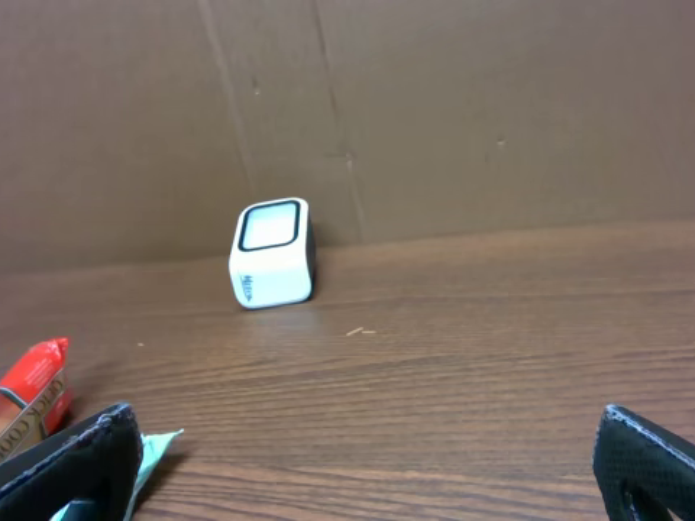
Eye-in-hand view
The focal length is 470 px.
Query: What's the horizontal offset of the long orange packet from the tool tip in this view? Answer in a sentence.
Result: The lateral shift required before the jaws line up with the long orange packet is 10.6 inches to the left.
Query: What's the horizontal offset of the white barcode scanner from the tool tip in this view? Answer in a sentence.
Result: The lateral shift required before the jaws line up with the white barcode scanner is 4.2 inches to the left.
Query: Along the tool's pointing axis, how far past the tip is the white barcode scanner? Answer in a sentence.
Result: The forward distance from the fingertips along the gripper's pointing direction to the white barcode scanner is 15.6 inches.
